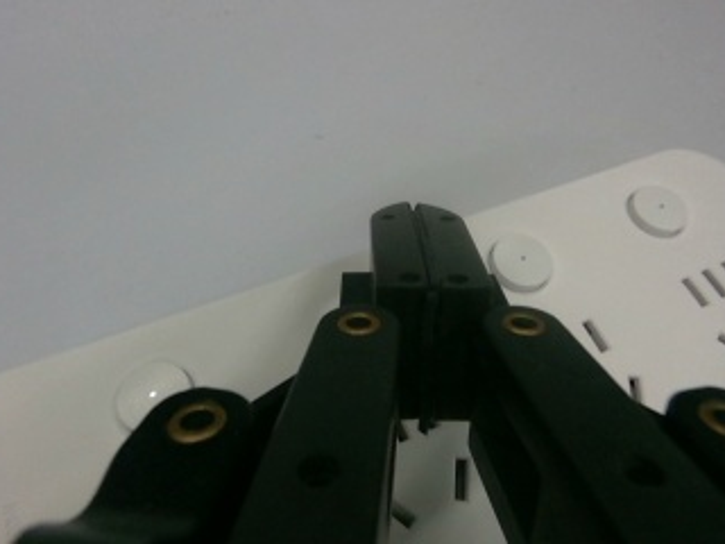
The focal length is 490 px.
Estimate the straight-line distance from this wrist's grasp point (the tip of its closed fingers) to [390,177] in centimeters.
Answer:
6.6

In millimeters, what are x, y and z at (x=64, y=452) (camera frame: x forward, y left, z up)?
(94, 56, -34)

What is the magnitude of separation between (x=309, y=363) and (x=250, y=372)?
4.0 cm

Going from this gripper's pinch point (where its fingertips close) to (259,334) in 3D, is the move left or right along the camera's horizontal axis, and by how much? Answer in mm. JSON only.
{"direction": "left", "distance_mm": 30}

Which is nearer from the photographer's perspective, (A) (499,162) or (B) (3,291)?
(B) (3,291)

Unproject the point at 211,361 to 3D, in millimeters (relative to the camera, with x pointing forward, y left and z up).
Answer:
(103, 31, -19)

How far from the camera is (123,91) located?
18.3cm

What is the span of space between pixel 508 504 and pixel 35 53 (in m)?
0.224

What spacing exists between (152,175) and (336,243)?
0.066m

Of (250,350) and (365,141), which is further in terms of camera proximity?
(365,141)

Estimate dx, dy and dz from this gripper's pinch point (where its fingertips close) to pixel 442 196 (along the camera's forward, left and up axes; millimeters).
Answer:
(57, -19, 21)

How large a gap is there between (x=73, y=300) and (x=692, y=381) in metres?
0.160

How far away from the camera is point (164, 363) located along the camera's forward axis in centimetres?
10.1

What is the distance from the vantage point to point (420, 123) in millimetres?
180

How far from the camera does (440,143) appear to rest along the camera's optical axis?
0.175 m

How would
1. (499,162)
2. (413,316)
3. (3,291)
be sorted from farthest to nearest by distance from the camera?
(499,162) → (3,291) → (413,316)

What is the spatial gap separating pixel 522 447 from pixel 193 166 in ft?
0.465

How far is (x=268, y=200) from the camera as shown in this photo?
0.161 m

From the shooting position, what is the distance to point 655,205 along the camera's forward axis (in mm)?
125

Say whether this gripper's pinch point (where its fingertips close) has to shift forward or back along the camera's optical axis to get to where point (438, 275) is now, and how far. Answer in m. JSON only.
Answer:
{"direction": "back", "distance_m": 0.024}

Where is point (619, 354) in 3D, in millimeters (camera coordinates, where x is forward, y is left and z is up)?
(108, -57, -18)

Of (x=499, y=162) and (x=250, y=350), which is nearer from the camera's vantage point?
(x=250, y=350)

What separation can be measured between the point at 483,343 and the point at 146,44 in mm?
190

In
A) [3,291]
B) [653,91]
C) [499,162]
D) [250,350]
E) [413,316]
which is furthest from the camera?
[653,91]

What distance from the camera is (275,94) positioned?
0.605 feet

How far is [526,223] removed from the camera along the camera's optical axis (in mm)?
123

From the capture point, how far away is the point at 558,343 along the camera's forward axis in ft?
0.229
